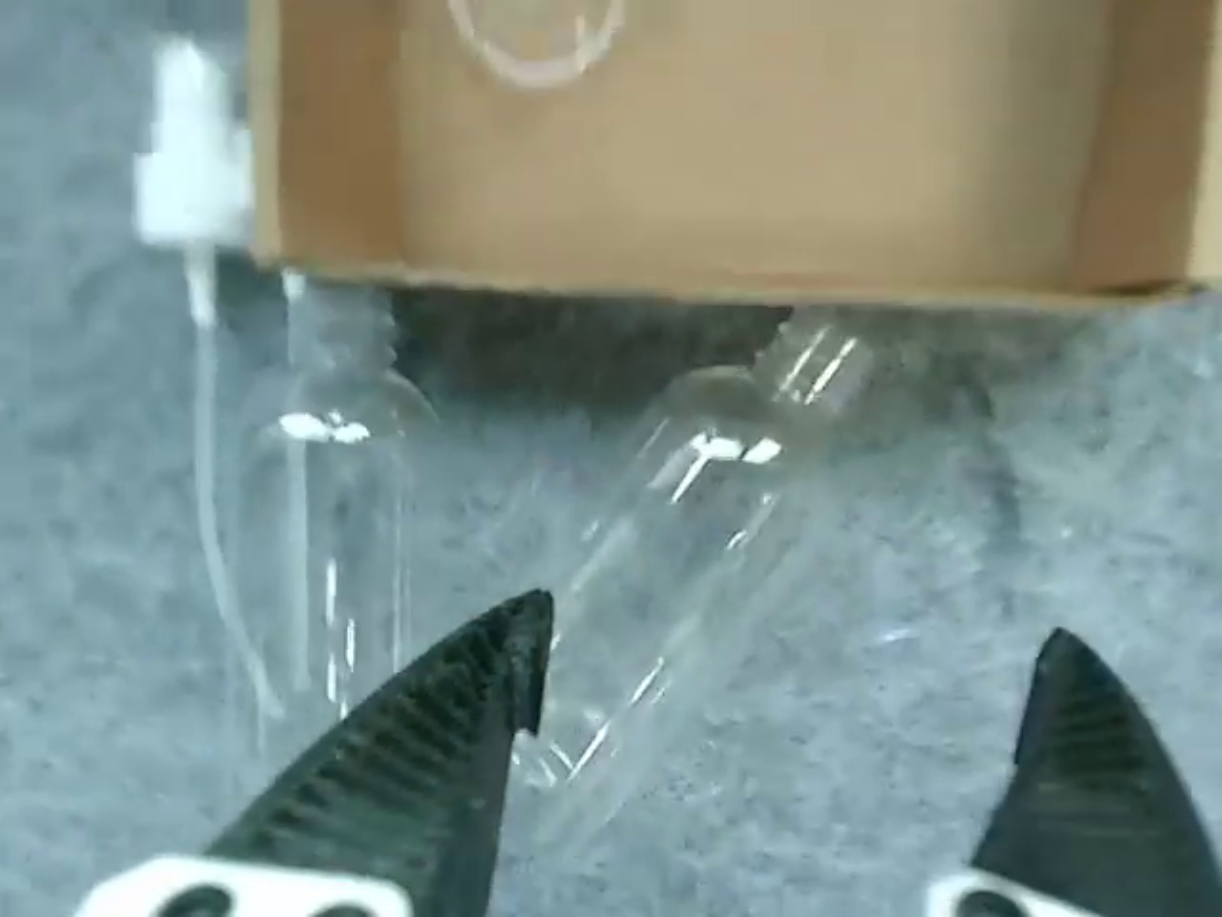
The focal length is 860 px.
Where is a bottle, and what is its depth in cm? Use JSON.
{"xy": [655, 619], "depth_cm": 18.4}
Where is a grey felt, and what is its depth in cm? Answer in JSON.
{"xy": [1020, 478], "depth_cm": 16.6}
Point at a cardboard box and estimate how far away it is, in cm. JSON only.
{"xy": [766, 151], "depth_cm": 16.9}
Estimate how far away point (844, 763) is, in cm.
18.0
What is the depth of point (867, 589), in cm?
17.5
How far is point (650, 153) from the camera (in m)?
0.174
